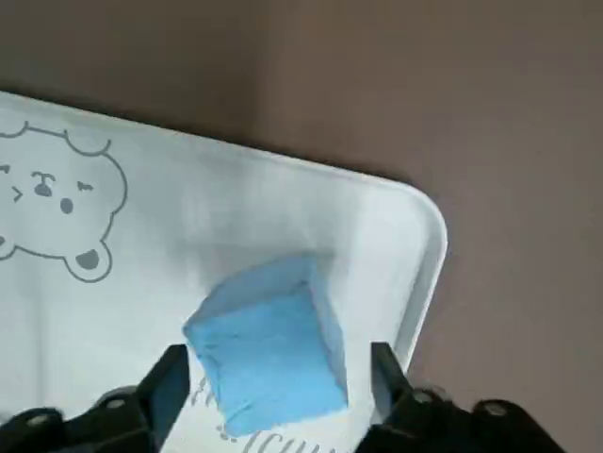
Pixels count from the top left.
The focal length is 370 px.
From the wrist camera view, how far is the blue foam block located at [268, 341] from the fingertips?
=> 0.5 in.
